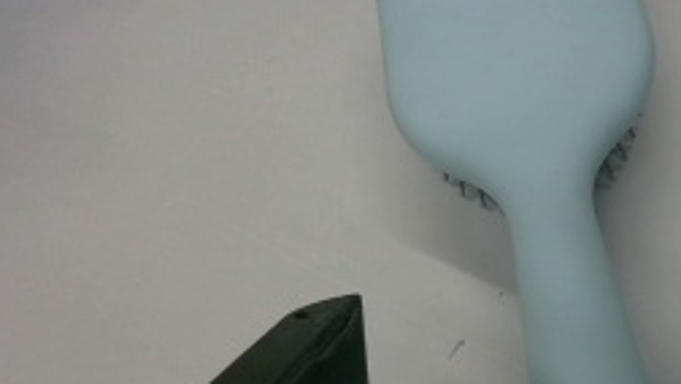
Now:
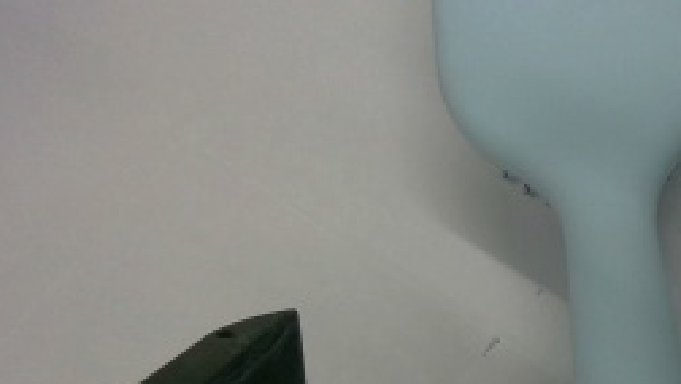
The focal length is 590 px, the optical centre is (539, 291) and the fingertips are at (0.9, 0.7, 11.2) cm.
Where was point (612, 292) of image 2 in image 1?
[553, 268]
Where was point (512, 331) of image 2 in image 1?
[475, 332]
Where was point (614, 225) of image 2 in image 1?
[551, 208]
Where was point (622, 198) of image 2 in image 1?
[558, 184]
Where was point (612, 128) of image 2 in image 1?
[542, 123]
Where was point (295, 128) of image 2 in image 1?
[272, 178]
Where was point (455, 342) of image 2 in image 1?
[423, 348]
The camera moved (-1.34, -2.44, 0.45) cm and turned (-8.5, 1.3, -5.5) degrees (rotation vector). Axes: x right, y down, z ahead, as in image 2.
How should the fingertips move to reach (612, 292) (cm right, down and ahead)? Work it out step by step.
In image 1: (553, 268)
Lens distortion: small
With the camera's turn undone = (553, 268) rotated by (8.5, -1.3, 5.5) degrees = (546, 180)
Parallax in y = 180 − 292 = -112 px
Pixels from centre = 180 − 291 = -111 px
Depth = (focal length × move down − pixels from centre × move ahead) / parallax = (590 × (-2.44) − (-111) × 0.45) / (-112) = (-1439.6 − (-49.95)) / (-112) = -1389.65 / (-112) = 12.4 cm
Right of the camera = (x − centre x) × depth / focal length = (612 − 539) × 12.4 / 590 = 1.5 cm
Down from the camera = (y − centre y) × depth / focal length = (292 − 291) × 12.4 / 590 = 0.0 cm
Offset = (right, down, depth) − fingertips = (1.5, 0.0, 12.4) − (0.9, 0.7, 11.2) = (0.6, -0.7, 1.2) cm
If I closed now, would that point be between the fingertips? maybe
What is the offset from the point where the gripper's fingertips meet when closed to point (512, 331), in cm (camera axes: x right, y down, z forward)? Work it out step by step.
In image 1: (475, 332)
Lens distortion: small
With the camera's turn undone = (475, 332) rotated by (8.5, -1.3, 5.5) degrees = (462, 237)
Parallax in y = 237 − 331 = -94 px
Pixels from centre = 237 − 291 = -54 px
Depth = (focal length × move down − pixels from centre × move ahead) / parallax = (590 × (-2.44) − (-54) × 0.45) / (-94) = (-1439.6 − (-24.3)) / (-94) = -1415.3 / (-94) = 15.1 cm
Right of the camera = (x − centre x) × depth / focal length = (512 − 539) × 15.1 / 590 = -0.7 cm
Down from the camera = (y − centre y) × depth / focal length = (331 − 291) × 15.1 / 590 = 1.0 cm
Offset = (right, down, depth) − fingertips = (-0.7, 1.0, 15.1) − (0.9, 0.7, 11.2) = (-1.6, 0.3, 3.9) cm
If I closed now, would that point be between the fingertips? no
